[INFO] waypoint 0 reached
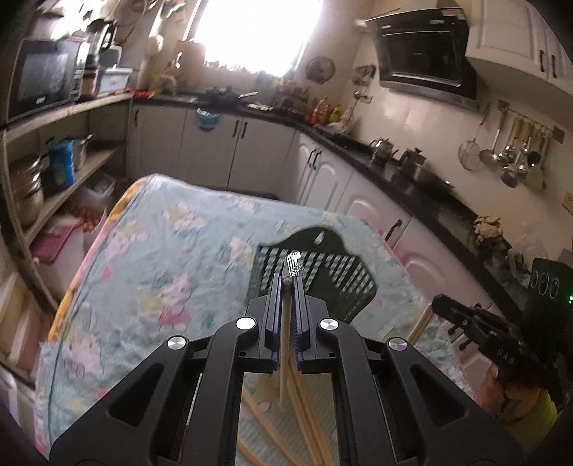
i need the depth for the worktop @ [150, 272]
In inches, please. around 13.1 inches
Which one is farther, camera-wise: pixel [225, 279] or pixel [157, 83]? pixel [157, 83]
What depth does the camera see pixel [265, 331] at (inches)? around 3.0 inches
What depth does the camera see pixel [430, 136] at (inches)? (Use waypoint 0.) around 42.1 inches
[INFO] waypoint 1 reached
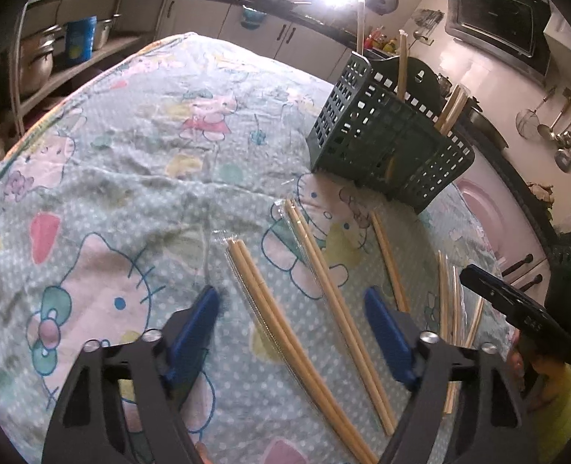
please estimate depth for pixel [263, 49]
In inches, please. around 46.2 inches
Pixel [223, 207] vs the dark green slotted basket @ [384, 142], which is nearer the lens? pixel [223, 207]
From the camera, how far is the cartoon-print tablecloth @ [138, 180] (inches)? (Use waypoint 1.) around 5.4 inches
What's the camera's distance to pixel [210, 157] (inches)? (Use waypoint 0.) around 60.3 inches
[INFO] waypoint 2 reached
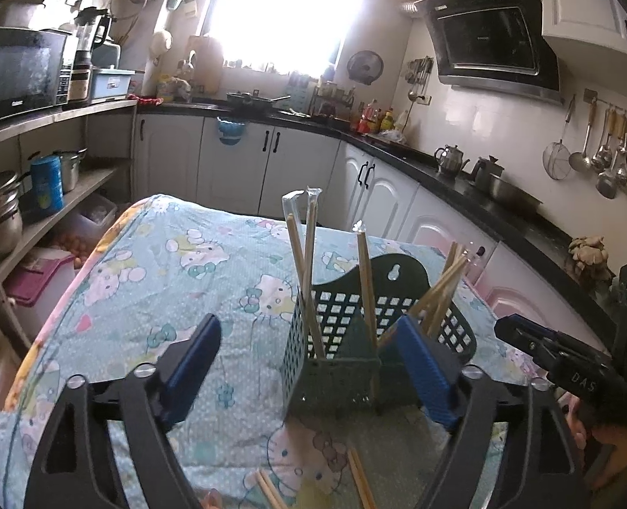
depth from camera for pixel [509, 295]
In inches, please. around 20.0 inches
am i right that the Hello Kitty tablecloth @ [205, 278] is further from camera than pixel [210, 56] no
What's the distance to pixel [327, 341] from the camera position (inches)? around 10.9 inches
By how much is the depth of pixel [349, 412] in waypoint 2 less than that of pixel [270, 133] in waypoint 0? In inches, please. 51.1 inches
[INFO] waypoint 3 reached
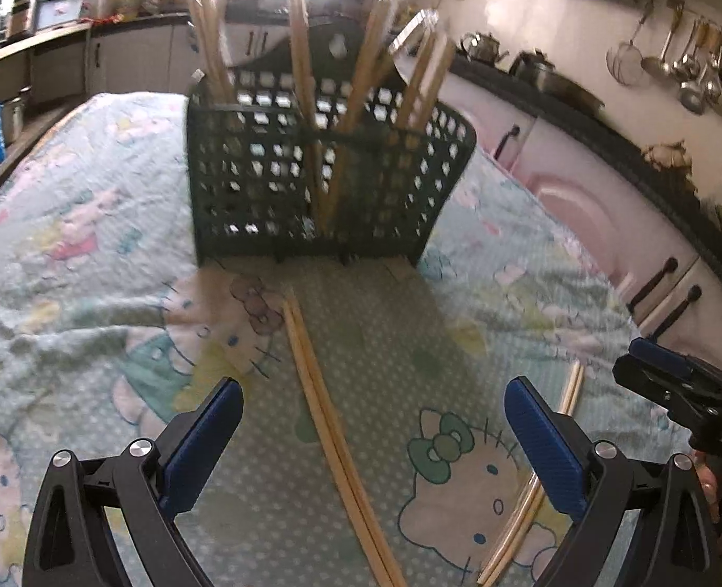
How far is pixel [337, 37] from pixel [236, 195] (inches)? around 5.3 inches
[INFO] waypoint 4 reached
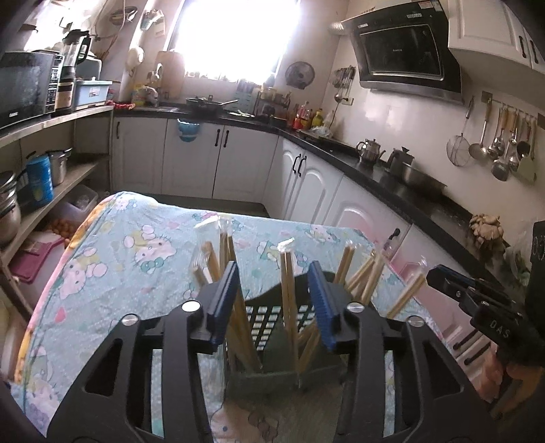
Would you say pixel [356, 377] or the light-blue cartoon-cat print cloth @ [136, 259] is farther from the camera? the light-blue cartoon-cat print cloth @ [136, 259]
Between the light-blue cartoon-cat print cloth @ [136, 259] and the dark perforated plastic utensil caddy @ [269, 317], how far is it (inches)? around 10.9 inches
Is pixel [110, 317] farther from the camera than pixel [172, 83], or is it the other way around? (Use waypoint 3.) pixel [172, 83]
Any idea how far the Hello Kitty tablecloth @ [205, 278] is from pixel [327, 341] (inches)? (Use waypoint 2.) around 8.4 inches
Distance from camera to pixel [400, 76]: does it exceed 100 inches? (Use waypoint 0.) no
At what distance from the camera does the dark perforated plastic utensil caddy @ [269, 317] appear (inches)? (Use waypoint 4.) around 8.1 inches
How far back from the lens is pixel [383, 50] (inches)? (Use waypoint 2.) around 65.6 inches
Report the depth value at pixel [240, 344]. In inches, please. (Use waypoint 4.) around 6.5 inches
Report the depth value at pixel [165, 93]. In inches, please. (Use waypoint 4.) around 57.8 inches
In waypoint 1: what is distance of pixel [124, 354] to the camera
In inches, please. around 2.3 inches
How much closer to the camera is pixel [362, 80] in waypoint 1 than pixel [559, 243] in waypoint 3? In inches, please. 8.5 inches
